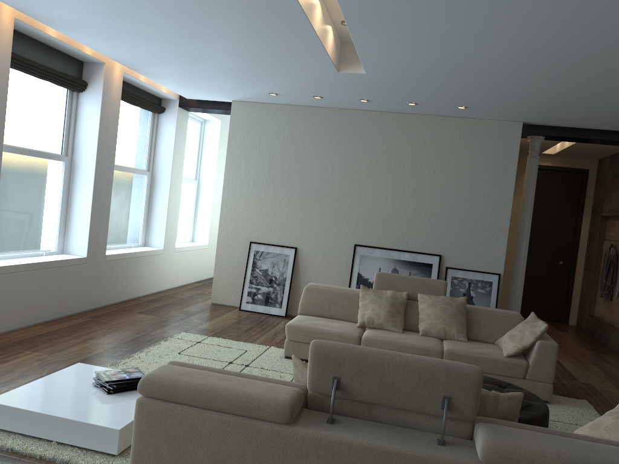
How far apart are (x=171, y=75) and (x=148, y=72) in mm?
289

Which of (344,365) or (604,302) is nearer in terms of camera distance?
(344,365)

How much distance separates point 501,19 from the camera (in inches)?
145

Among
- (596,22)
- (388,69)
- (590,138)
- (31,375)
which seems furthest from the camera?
(590,138)

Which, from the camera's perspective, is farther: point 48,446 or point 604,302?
point 604,302

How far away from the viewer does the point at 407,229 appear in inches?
288

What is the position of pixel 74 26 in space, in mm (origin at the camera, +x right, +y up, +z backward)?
(-2190, 1915, -4986)

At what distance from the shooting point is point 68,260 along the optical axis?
20.1ft

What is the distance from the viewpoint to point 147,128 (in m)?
8.19

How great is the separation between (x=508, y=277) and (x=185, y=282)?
19.1 feet

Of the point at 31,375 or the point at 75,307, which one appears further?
the point at 75,307

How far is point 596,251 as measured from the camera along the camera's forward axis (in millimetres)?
9026

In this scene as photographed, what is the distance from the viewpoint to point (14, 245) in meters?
5.73

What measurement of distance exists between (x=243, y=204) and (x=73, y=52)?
294 centimetres

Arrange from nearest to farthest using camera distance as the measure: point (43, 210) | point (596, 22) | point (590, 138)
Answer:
1. point (596, 22)
2. point (43, 210)
3. point (590, 138)

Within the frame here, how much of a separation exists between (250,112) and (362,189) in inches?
77.7

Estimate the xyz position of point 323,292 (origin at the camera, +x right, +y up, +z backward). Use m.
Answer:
(0.15, -0.67, -5.97)

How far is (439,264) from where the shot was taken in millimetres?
7192

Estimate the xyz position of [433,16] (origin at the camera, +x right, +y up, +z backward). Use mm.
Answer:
(869, 1514, -3767)

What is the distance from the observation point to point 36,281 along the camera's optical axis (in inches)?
222

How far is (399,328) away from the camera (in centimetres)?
553

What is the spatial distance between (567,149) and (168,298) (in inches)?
268

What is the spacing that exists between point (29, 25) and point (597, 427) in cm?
564
